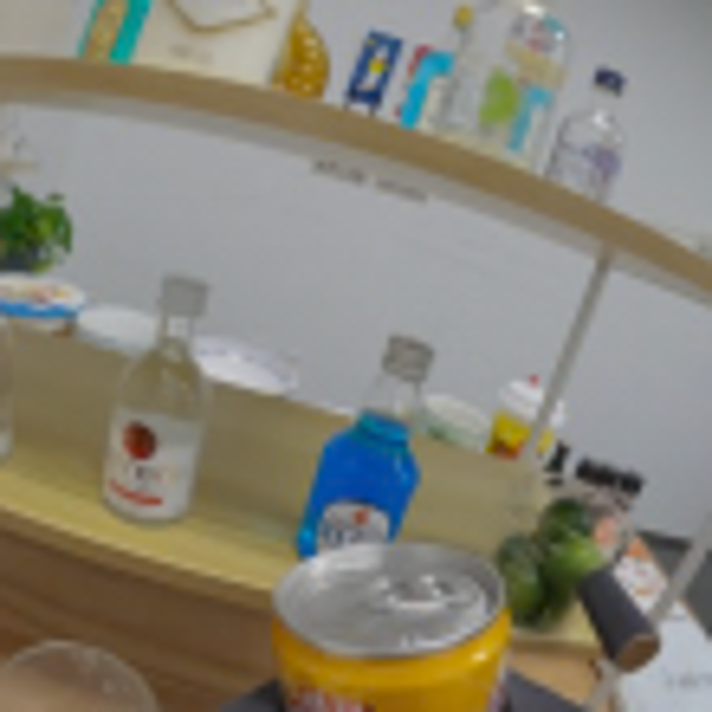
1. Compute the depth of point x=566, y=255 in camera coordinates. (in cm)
199.8 cm or so.
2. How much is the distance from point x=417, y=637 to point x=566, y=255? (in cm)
Straight line: 210.4 cm.
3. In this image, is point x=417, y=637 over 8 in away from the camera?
No.
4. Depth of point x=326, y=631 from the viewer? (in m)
It's 0.092 m away.
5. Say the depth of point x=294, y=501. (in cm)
Maybe 26.8 cm.
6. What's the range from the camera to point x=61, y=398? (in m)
The camera is 0.290 m from point x=61, y=398.
